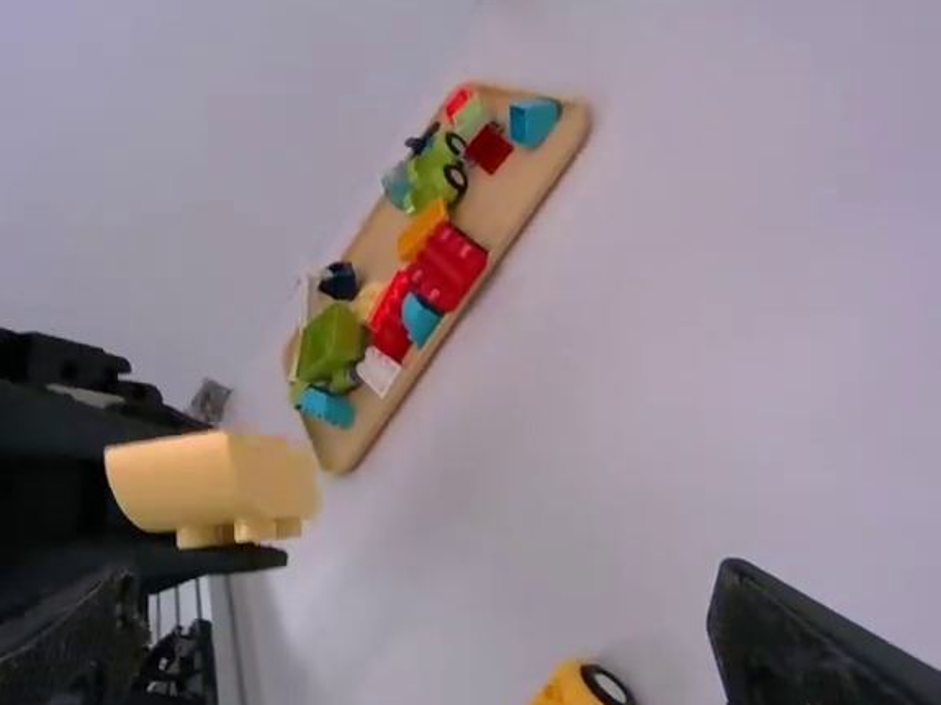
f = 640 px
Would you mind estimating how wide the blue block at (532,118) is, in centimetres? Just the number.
3.8

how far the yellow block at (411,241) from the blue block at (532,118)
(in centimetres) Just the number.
15.1

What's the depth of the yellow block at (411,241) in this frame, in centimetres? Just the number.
59.6

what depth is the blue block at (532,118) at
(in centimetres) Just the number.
52.5

